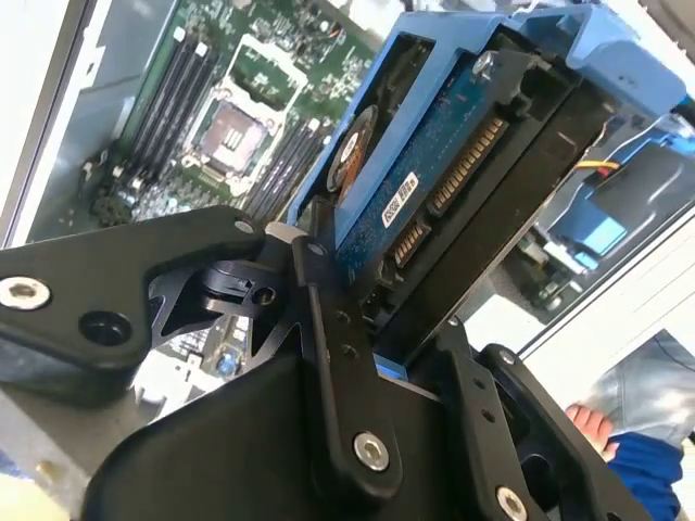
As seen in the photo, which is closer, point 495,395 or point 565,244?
point 495,395

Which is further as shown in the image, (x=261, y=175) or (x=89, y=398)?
(x=261, y=175)

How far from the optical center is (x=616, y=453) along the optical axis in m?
0.88

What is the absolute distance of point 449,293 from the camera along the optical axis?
107mm

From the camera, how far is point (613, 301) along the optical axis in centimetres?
39.9

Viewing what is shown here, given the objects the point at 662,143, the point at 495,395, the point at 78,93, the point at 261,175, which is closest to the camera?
the point at 495,395

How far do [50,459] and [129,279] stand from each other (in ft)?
0.10

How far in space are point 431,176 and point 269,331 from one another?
0.06m

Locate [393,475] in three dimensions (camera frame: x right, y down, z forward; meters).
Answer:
(0.007, 0.033, 0.065)

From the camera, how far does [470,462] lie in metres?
0.07

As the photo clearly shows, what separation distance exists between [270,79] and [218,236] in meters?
0.35

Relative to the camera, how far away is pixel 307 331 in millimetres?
87

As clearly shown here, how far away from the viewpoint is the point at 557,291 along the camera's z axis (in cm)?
37.9

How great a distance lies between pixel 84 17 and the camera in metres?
0.26

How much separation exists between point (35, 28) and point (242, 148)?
201 mm

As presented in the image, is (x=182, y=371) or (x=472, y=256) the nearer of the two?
(x=472, y=256)

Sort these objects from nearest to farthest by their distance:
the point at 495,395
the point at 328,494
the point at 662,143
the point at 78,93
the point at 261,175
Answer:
1. the point at 328,494
2. the point at 495,395
3. the point at 78,93
4. the point at 662,143
5. the point at 261,175

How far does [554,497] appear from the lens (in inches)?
3.64

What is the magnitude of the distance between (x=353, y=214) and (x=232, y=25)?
33.8 cm

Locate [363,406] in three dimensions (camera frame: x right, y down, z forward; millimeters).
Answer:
(3, 25, 73)

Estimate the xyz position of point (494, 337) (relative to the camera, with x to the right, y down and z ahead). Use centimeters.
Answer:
(13.1, 6.9, 37.8)

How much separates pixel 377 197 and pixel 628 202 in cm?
33.3

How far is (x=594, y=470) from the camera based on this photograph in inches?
3.54
